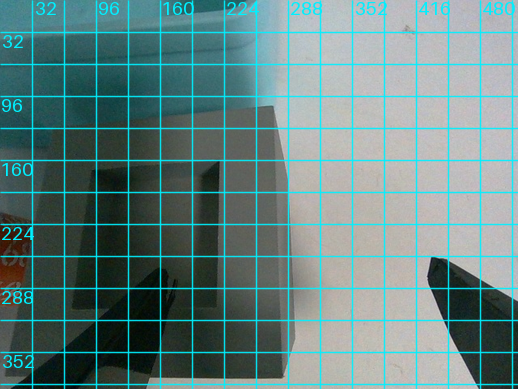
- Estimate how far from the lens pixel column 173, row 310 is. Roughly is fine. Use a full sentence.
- The range from the camera to pixel column 173, row 310 is 10 cm.
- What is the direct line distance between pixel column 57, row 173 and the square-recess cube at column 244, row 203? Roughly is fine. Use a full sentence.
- The estimated distance from the square-recess cube at column 244, row 203 to pixel column 57, row 173 is 8 cm.
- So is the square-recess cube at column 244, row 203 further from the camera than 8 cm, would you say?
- Yep.
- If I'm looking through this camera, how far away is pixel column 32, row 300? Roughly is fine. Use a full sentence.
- The camera is separated from pixel column 32, row 300 by 11 cm.
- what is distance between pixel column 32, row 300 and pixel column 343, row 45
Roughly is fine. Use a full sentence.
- The estimated distance from pixel column 343, row 45 to pixel column 32, row 300 is 23 cm.
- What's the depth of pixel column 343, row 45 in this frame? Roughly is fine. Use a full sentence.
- Pixel column 343, row 45 has a depth from the camera of 22 cm.
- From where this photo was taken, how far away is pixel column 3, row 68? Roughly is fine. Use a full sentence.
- Relative to the camera, pixel column 3, row 68 sits at a depth of 14 cm.
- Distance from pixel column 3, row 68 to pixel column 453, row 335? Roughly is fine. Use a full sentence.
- Taking depth into account, pixel column 453, row 335 and pixel column 3, row 68 are 19 cm apart.
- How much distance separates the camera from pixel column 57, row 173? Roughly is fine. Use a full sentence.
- The camera depth at pixel column 57, row 173 is 12 cm.
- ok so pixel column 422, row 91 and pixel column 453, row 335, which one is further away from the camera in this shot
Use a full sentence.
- As for pixel column 422, row 91 and pixel column 453, row 335, the farther away is pixel column 422, row 91.
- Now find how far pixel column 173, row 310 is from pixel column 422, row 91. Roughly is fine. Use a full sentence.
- Taking depth into account, pixel column 422, row 91 and pixel column 173, row 310 are 20 cm apart.
